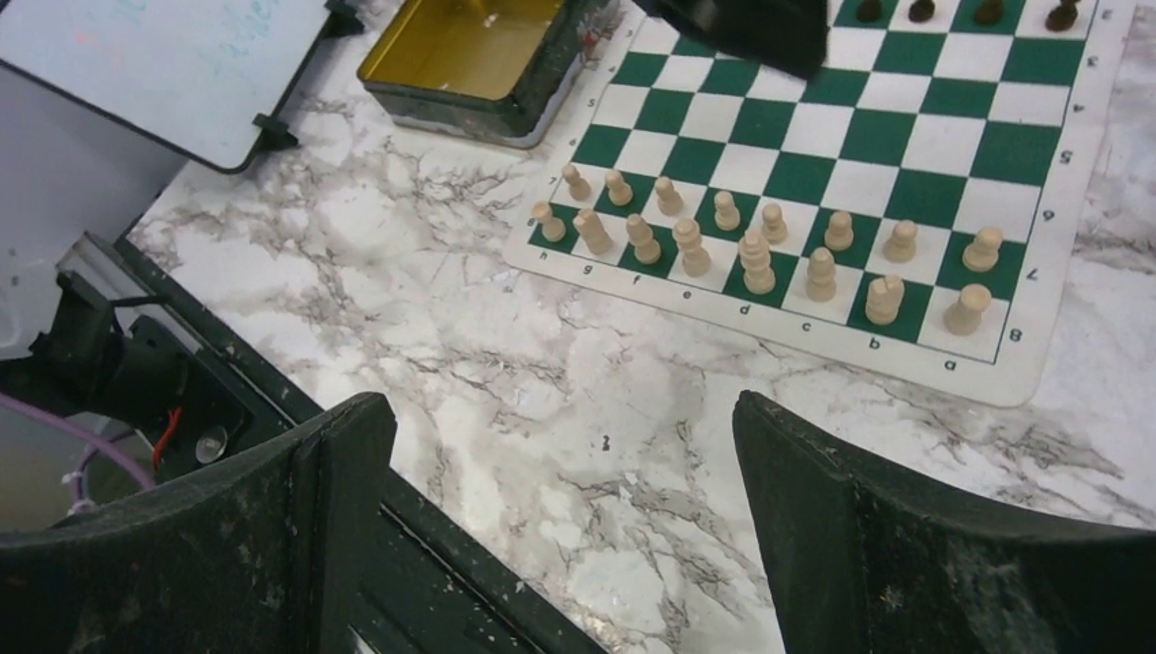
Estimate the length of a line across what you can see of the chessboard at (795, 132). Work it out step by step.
Physical span: about 33.2 cm
Endpoints: (594, 80), (1082, 207)
Span in pixels = sqrt((1082 - 594)^2 + (207 - 80)^2) = 504 px
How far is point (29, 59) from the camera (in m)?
0.49
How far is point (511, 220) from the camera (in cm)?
45.0
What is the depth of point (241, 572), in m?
0.09
